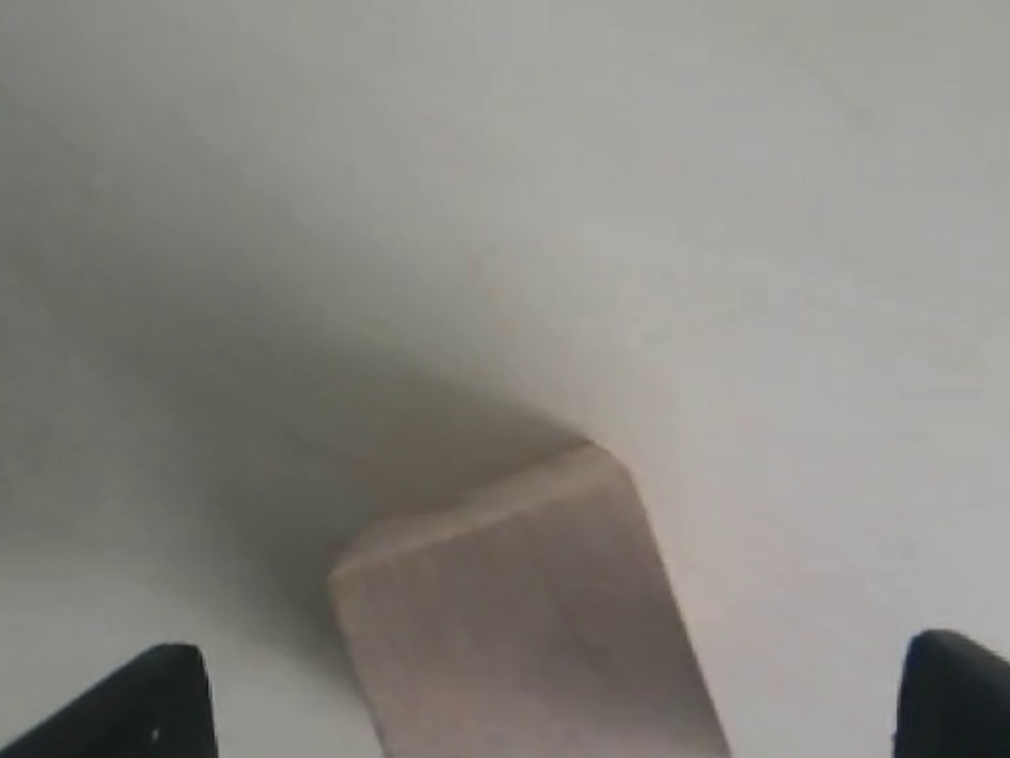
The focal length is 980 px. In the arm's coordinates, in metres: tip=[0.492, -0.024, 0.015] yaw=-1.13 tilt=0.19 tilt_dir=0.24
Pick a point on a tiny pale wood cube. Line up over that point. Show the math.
Tiny pale wood cube: at (528, 665)
Going straight down, the gripper lands at: (556, 714)
Gap right in the image: about -0.003 m
Gap up in the image: about 0.007 m
Image right, in the arm's axes = (cos(yaw), sin(yaw)) = (cos(-1.13), sin(-1.13)) = (0.427, -0.904)
Image up, in the arm's axes = (-sin(yaw), cos(yaw)) = (0.904, 0.427)
Move = gap right * image right + gap up * image up = -0.003 * (0.427, -0.904) + 0.007 * (0.904, 0.427) = (0.005, 0.006) m
Goal = tip + move = (0.492, -0.024) + (0.005, 0.006) = (0.497, -0.018) m
Distance to move = sqrt(0.005^2 + 0.006^2) = 0.008 m
Lined up already (within 0.02 m)? 0.008 < 0.02, so yes
